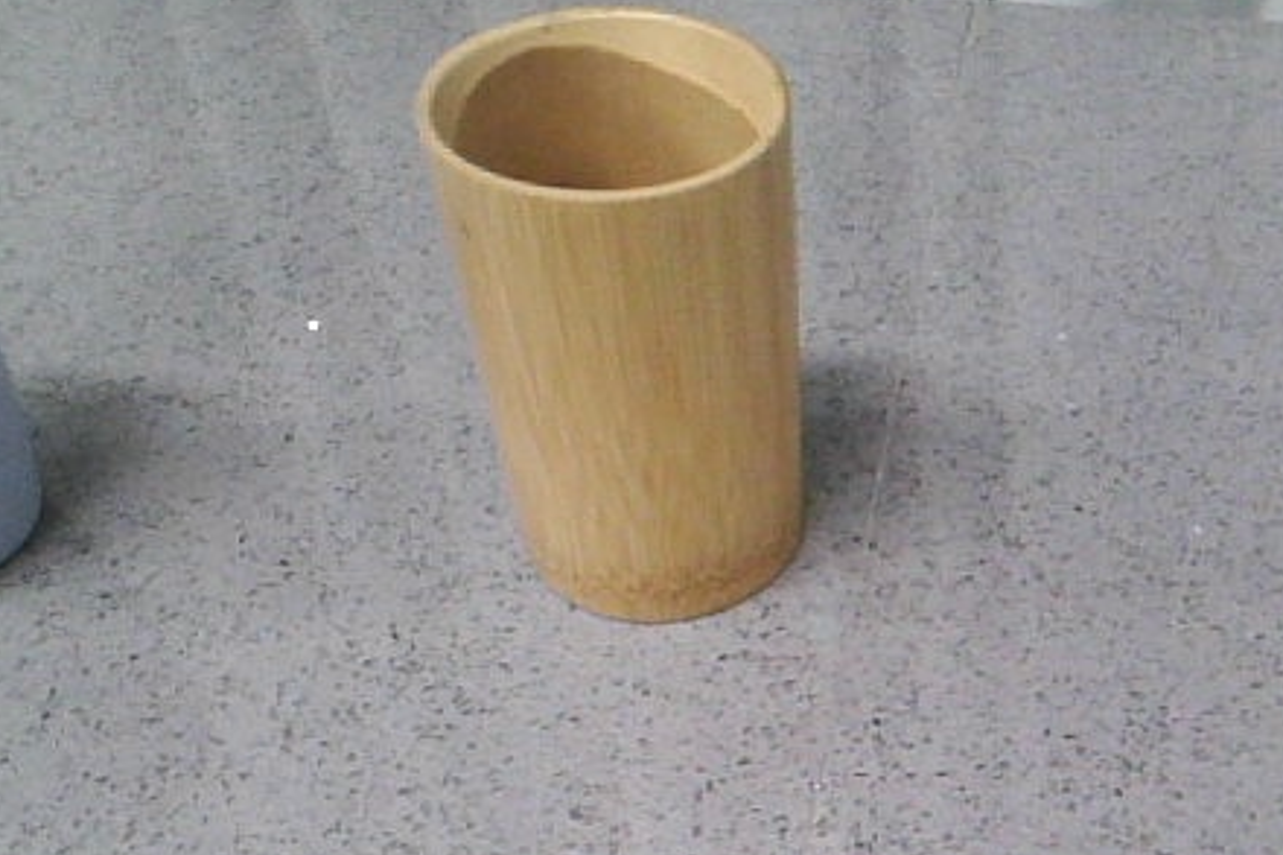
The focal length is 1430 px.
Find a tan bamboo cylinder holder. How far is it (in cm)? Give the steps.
Position in the image: (607, 147)
Opposite edges: (476, 351), (795, 271)
Apparent size = sqrt((795 - 476)^2 + (351 - 271)^2) = 329 px
True size: about 7.4 cm
Distance = focal length * true size / apparent size = 1430 * 7.4 / 329 = 32.2 cm
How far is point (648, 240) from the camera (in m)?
0.29
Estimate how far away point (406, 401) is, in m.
0.44
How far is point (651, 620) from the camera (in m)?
0.38
